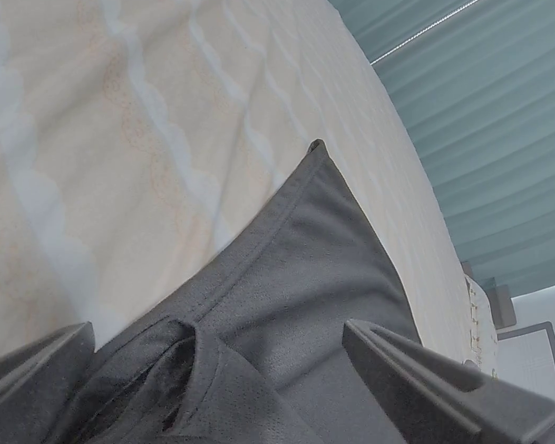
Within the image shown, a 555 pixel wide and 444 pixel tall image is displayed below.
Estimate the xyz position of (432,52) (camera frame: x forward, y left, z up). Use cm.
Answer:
(122.8, -86.7, 85.2)

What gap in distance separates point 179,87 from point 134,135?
0.176 ft

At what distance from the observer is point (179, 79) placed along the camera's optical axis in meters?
0.149

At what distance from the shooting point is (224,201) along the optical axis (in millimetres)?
151

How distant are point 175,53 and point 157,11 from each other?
40mm

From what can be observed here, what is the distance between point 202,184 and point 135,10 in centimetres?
12.9

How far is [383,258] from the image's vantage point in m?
0.321

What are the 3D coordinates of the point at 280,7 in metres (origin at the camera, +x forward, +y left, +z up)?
(0.378, -0.022, 0.351)

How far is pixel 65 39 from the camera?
90 mm

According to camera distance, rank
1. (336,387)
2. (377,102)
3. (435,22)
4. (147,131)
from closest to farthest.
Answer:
(147,131), (336,387), (377,102), (435,22)

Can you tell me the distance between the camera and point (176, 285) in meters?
0.114

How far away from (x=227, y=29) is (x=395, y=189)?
1.358 ft

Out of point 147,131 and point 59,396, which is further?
point 147,131

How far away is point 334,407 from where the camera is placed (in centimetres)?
17.9

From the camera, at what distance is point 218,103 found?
6.73 inches

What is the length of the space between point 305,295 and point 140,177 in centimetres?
12.3

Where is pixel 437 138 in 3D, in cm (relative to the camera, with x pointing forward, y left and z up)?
(144.4, -92.2, 44.4)

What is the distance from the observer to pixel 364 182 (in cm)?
36.9

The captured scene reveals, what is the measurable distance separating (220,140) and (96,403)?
14.8 cm

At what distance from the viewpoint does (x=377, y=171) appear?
0.445 m

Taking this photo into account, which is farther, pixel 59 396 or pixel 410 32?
pixel 410 32

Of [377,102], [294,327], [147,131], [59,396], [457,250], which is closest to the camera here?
[59,396]

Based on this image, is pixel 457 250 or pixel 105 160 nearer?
pixel 105 160
